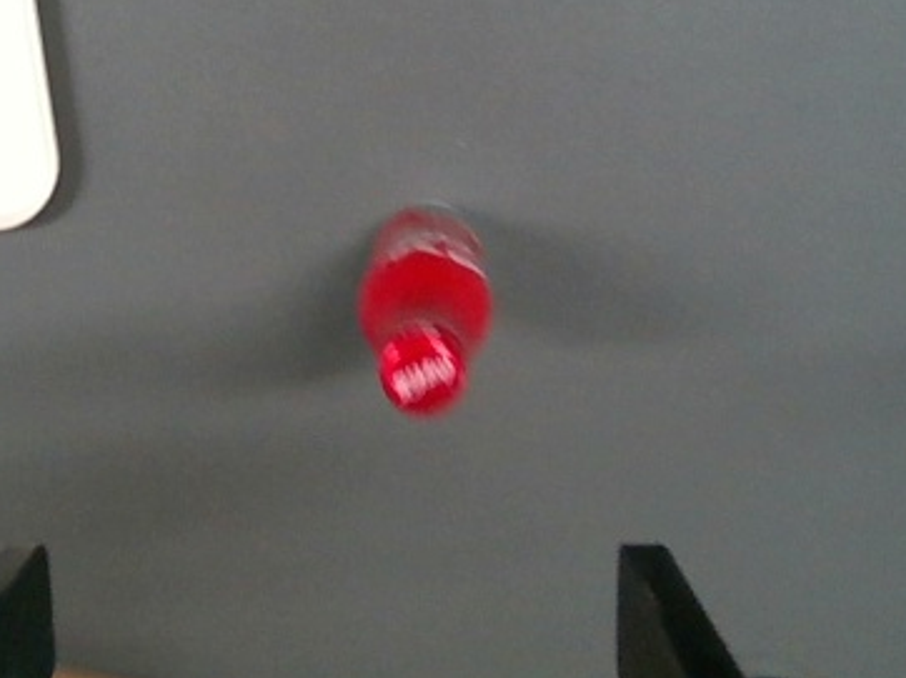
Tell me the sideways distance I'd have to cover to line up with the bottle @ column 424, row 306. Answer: right by 2.2cm
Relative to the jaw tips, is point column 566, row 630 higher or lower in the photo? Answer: lower
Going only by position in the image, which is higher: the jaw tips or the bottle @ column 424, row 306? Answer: the bottle @ column 424, row 306
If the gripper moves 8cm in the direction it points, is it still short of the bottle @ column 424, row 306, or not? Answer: yes
